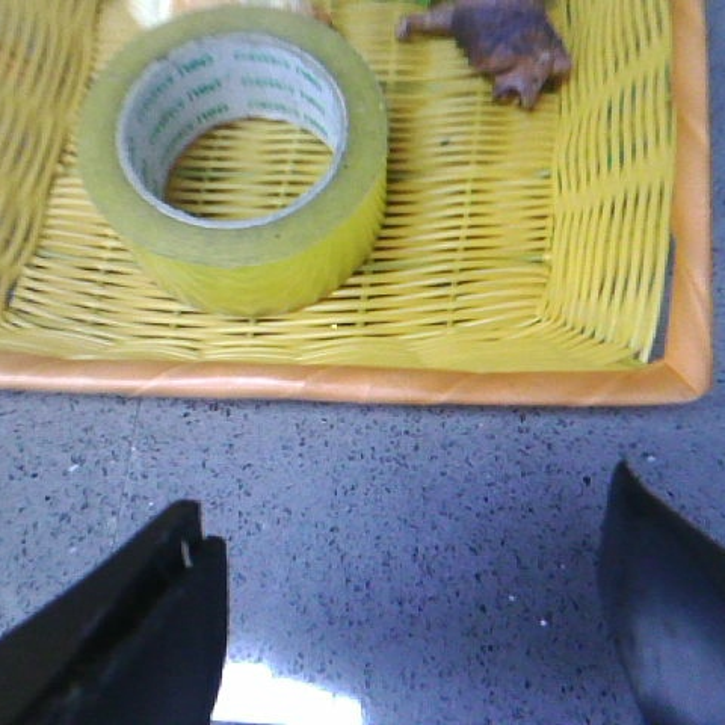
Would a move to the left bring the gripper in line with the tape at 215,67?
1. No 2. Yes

2

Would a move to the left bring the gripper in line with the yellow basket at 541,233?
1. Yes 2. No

2

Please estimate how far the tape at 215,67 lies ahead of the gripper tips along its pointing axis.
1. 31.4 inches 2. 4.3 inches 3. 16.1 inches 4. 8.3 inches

4

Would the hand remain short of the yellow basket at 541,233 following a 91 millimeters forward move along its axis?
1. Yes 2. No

1

